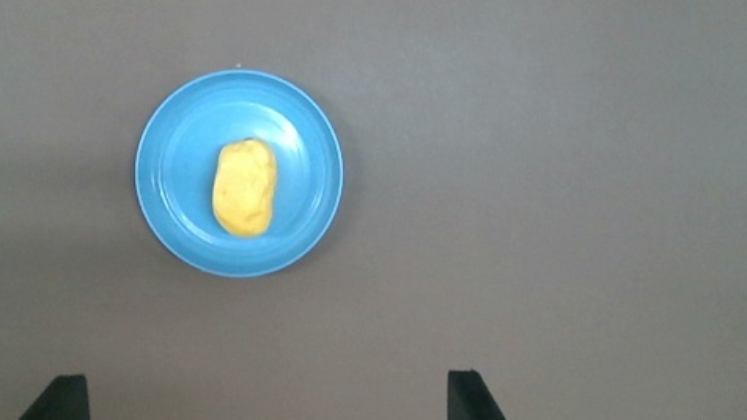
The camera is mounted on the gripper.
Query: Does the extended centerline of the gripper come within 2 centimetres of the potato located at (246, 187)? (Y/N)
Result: N
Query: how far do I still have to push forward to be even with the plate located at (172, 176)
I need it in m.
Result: Counting only the direction the gripper points, the plate located at (172, 176) is ahead of the jaw tips by 0.429 metres.
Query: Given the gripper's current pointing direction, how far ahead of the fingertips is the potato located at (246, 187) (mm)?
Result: The forward distance from the fingertips along the tool axis to the potato located at (246, 187) is 383 millimetres.
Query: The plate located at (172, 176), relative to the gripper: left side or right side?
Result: With the gripper as reference, the plate located at (172, 176) sits to the left.
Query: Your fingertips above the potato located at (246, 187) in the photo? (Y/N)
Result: N.
